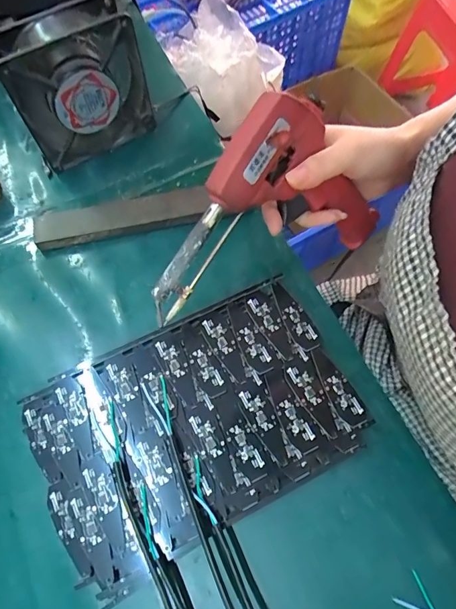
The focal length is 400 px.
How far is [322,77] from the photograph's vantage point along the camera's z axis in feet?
3.88

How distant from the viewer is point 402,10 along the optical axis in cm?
122.5

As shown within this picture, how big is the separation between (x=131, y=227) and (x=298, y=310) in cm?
17.6

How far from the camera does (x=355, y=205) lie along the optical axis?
334 mm

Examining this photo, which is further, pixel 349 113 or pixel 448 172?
pixel 349 113

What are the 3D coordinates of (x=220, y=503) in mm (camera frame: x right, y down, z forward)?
(-5, 145, 284)

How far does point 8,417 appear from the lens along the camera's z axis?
1.073ft

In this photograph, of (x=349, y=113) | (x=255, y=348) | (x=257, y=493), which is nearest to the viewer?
(x=257, y=493)

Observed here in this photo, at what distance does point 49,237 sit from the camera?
37.3 cm

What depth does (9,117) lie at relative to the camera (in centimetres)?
44.1

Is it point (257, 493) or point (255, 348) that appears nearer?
point (257, 493)

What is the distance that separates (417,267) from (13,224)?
36.4 cm

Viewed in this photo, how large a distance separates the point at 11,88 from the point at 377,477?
1.403 ft

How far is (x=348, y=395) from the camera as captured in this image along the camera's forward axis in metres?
0.31

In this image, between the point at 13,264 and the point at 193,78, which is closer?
the point at 13,264

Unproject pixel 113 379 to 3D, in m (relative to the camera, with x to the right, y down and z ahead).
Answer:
(-0.093, 0.061, 0.322)

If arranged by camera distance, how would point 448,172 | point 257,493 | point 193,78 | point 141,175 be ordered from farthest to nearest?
point 193,78 > point 141,175 > point 257,493 > point 448,172

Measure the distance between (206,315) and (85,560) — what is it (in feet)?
0.66

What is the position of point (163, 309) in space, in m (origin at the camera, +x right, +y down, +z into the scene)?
(-0.050, 0.004, 0.307)

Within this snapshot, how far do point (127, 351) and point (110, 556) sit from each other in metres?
0.15

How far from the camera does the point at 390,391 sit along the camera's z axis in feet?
1.25

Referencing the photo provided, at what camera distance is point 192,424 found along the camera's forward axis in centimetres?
30.6
